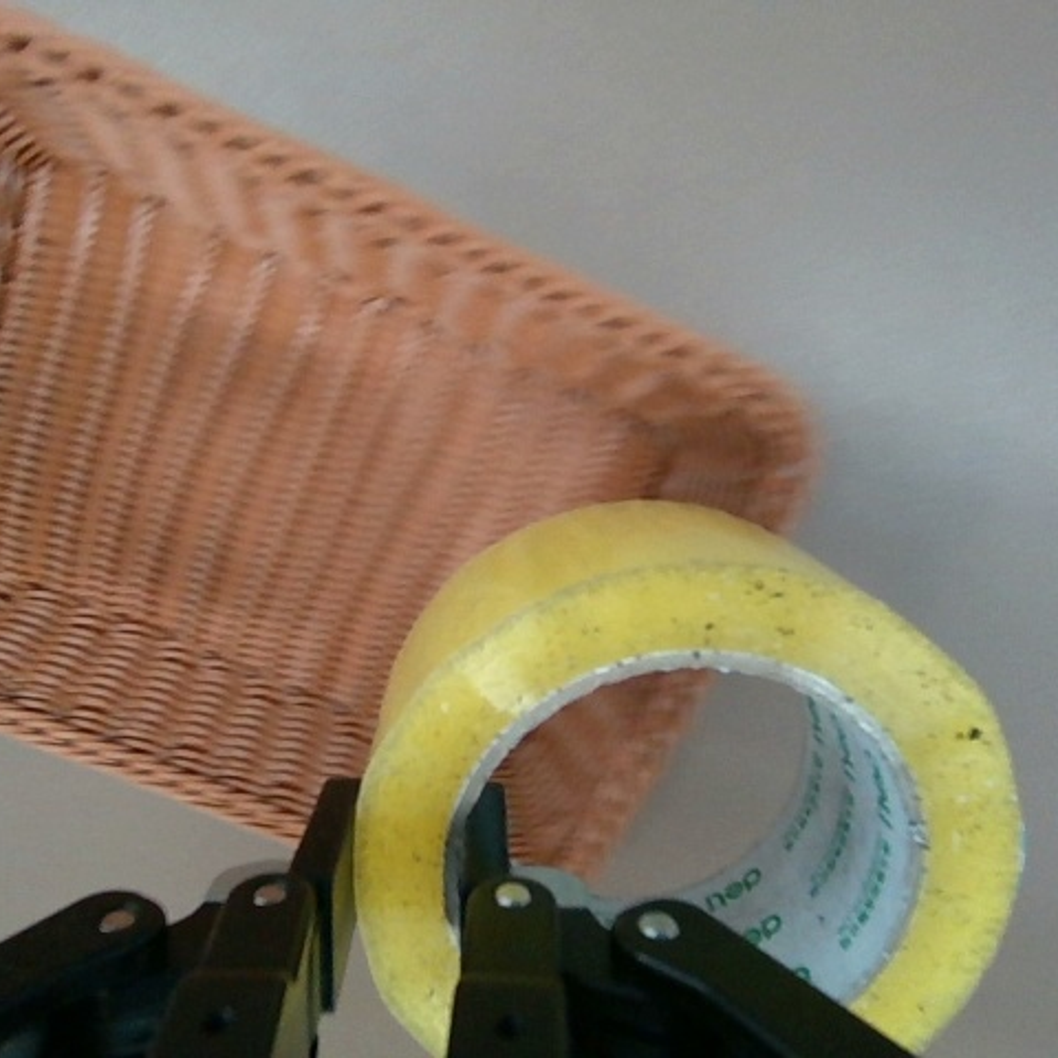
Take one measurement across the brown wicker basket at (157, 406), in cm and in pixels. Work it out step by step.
True size ≈ 24.5 cm
Edges: (91, 764), (372, 180)
Apparent size = sqrt((372 - 91)^2 + (764 - 180)^2) = 648 px
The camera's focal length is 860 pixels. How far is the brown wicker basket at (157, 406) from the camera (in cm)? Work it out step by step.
Depth = focal length * true size / apparent size = 860 * 24.5 / 648 = 32.5 cm
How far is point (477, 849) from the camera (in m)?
0.135
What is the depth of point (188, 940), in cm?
11.4
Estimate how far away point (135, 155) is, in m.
0.302
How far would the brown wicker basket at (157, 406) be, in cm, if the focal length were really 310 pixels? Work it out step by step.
Depth = focal length * true size / apparent size = 310 * 24.5 / 648 = 11.7 cm
